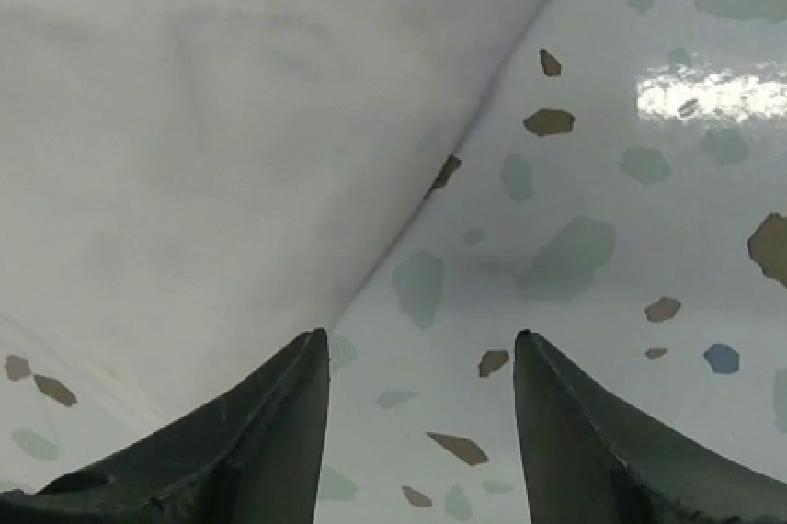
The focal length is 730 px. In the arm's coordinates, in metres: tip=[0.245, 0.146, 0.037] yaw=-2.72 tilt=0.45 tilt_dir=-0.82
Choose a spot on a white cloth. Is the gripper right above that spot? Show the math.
White cloth: pixel (160, 63)
Where the gripper would land: (440, 283)
Gap right in the picture ≈ -0.063 m
Gap up in the picture ≈ 0.051 m
Picture right, in the arm's axes = (cos(yaw), sin(yaw)) = (cos(-2.72), sin(-2.72)) = (-0.912, -0.409)
Picture up, in the arm's axes = (-sin(yaw), cos(yaw)) = (0.409, -0.912)
Move = gap right × picture right + gap up × picture up = -0.063 × (-0.912, -0.409) + 0.051 × (0.409, -0.912) = (0.078, -0.021) m
Target = tip + move = (0.245, 0.146) + (0.078, -0.021) = (0.323, 0.125) m
Distance to move = √(0.078² + (-0.021)²) = 0.081 m
Lined up (within 0.02 m)? 0.081 ≥ 0.02, so no
